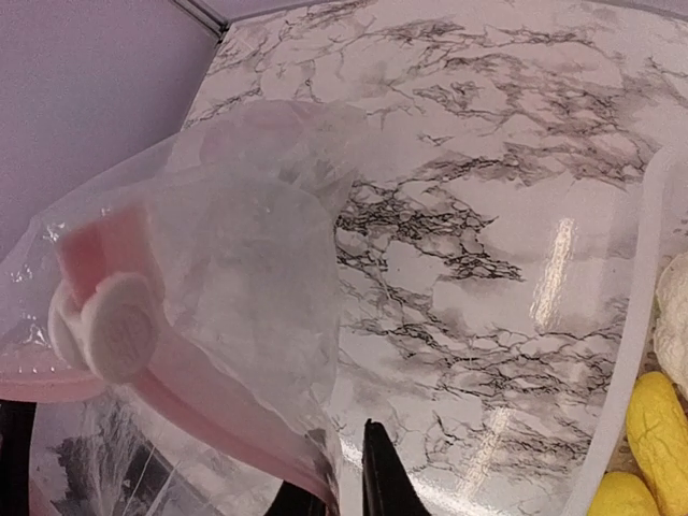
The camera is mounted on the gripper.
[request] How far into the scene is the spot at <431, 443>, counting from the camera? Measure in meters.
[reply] 0.283 m
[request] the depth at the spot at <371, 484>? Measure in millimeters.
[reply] 66 mm
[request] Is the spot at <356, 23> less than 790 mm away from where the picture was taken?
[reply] Yep
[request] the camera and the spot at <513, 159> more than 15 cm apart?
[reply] Yep
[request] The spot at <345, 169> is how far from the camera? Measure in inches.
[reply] 15.0 in
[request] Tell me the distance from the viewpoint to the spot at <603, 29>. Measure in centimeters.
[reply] 26.1 cm
